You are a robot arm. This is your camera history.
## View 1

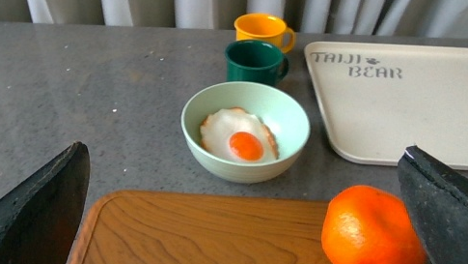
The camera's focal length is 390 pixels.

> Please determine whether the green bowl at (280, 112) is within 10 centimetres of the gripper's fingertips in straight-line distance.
No
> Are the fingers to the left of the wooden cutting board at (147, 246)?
No
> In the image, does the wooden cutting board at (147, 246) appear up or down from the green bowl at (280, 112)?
Down
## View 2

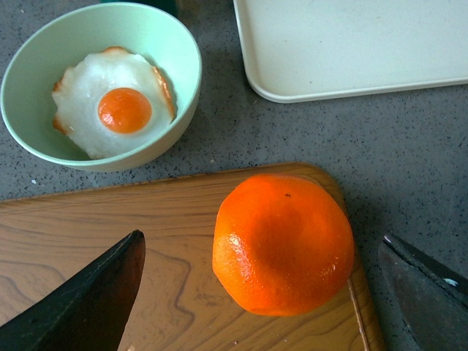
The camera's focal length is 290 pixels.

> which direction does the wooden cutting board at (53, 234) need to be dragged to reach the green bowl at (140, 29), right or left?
Right
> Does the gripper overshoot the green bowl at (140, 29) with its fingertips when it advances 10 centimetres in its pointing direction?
No
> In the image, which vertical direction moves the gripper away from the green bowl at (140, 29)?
Down
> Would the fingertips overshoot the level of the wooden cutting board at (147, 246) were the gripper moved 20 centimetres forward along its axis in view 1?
Yes
